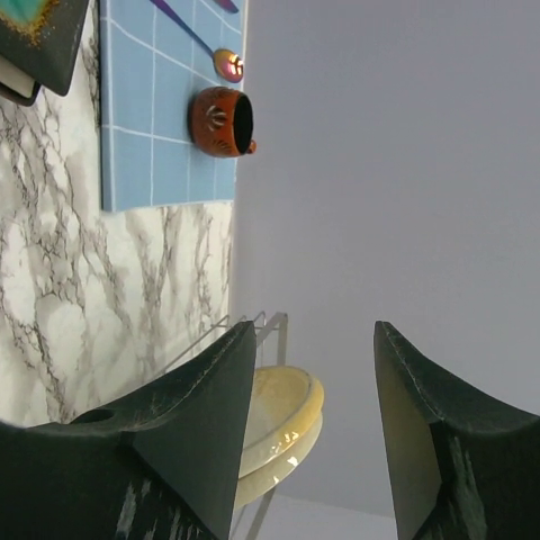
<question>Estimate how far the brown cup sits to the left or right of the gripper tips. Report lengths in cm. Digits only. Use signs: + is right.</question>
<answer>-11.7</answer>
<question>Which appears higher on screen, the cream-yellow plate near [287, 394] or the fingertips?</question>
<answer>the fingertips</answer>
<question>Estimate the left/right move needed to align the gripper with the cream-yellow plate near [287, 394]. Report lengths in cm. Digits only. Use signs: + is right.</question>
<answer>-3.5</answer>
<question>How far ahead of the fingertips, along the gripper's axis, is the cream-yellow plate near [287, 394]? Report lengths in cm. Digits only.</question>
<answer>10.2</answer>
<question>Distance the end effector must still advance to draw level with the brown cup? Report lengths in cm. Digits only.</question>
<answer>37.6</answer>
